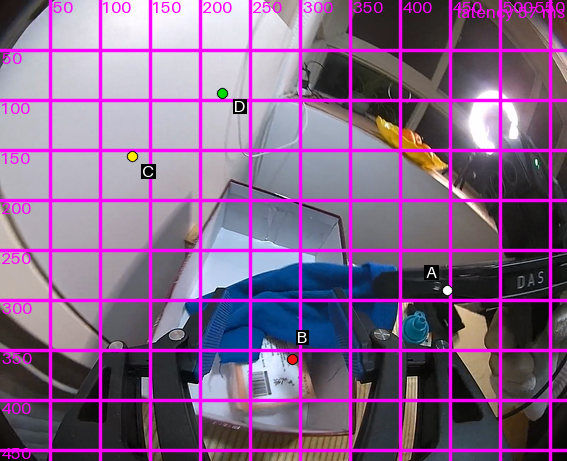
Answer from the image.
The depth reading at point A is 85 mm.
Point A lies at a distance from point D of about 321 mm.
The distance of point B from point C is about 256 mm.
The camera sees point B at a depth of 215 mm.
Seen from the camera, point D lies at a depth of 246 mm.
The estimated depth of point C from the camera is 145 mm.
